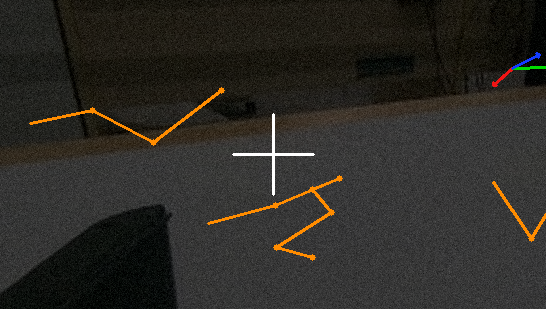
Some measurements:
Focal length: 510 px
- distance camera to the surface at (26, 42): 4 feet.
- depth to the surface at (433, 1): 5 feet.
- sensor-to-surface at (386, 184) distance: 1 foot.
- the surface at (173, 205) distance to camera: 1 foot.
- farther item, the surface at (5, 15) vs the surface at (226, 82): The surface at (226, 82).
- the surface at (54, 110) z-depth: 4 feet.
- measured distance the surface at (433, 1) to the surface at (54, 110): 4 feet.
